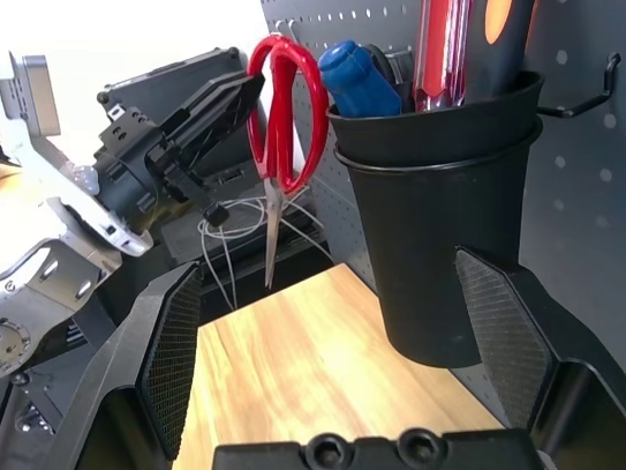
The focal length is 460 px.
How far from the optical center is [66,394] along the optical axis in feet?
3.36

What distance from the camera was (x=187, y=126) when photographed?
11.40 inches

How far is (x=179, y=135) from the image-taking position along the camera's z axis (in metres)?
0.29

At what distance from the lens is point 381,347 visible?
1.734 ft

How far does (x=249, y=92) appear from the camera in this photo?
0.31m

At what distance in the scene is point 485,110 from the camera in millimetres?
184

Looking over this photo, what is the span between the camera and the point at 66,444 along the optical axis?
0.07 metres
